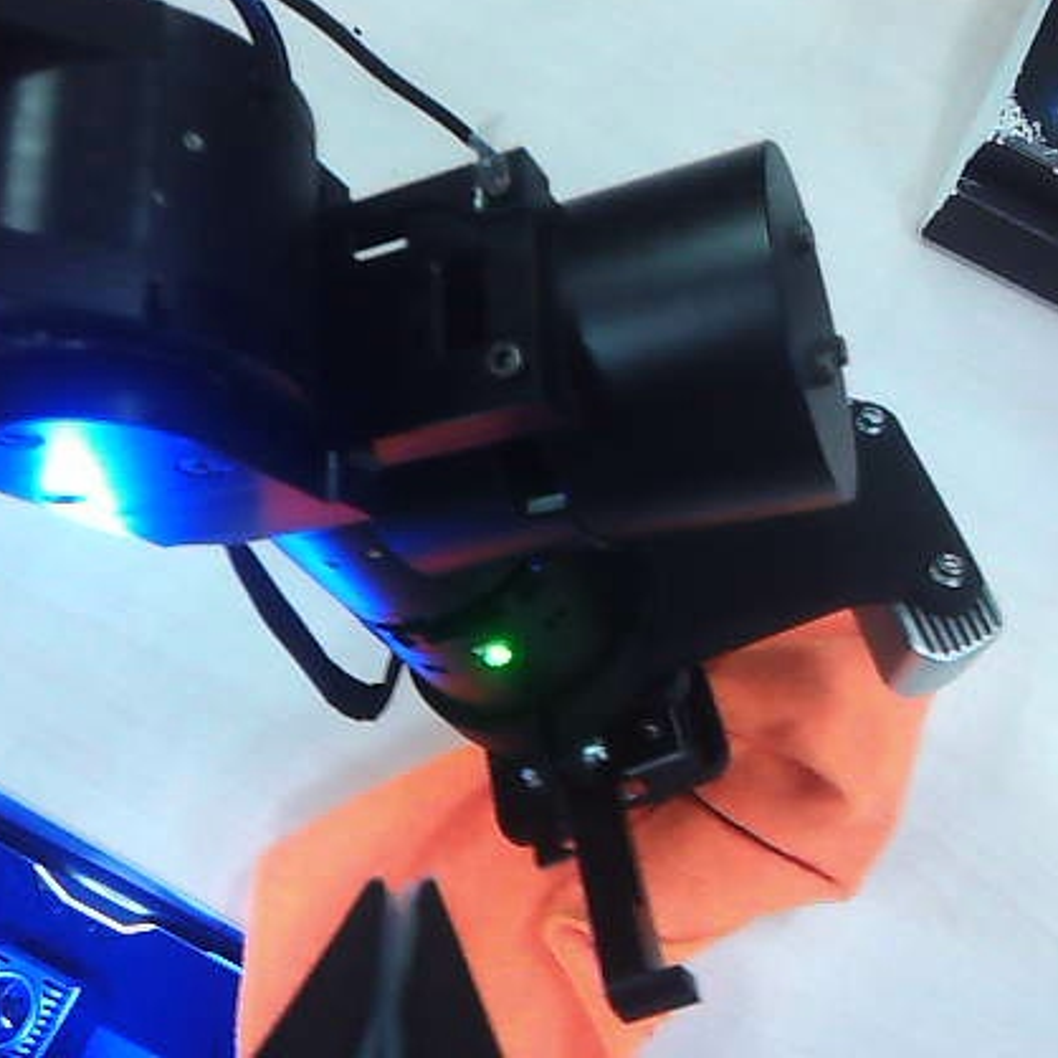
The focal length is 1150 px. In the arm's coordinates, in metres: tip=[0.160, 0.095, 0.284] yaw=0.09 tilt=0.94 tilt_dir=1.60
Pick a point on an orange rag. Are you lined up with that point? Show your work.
Orange rag: at (785, 831)
Spot straight below the gripper: (401, 911)
Offset right in the picture ≈ 0.106 m
Offset up in the picture ≈ 0.024 m
Picture right, in the arm's axes = (cos(yaw), sin(yaw)) = (cos(0.09), sin(0.09)) = (0.996, 0.090)
Picture up, in the arm's axes = (-sin(yaw), cos(yaw)) = (-0.090, 0.996)
Move = offset right × picture right + offset up × picture up = 0.106 × (0.996, 0.090) + 0.024 × (-0.090, 0.996) = (0.103, 0.033) m
New position = tip + move = (0.160, 0.095) + (0.103, 0.033) = (0.263, 0.128) m
Distance to move = √(0.103² + 0.033²) = 0.108 m
Lined up (within 0.02 m)? 0.108 ≥ 0.02, so no
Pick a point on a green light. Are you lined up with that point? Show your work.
Green light: at (494, 654)
Spot straight below the gripper: (401, 911)
Offset right in the picture ≈ 0.015 m
Offset up in the picture ≈ 0.048 m
Picture right, in the arm's axes = (cos(yaw), sin(yaw)) = (cos(0.09), sin(0.09)) = (0.996, 0.090)
Picture up, in the arm's axes = (-sin(yaw), cos(yaw)) = (-0.090, 0.996)
Move = offset right × picture right + offset up × picture up = 0.015 × (0.996, 0.090) + 0.048 × (-0.090, 0.996) = (0.011, 0.049) m
New position = tip + move = (0.160, 0.095) + (0.011, 0.049) = (0.171, 0.144) m
Distance to move = √(0.011² + 0.049²) = 0.050 m
Lined up (within 0.02 m)? 0.050 ≥ 0.02, so no
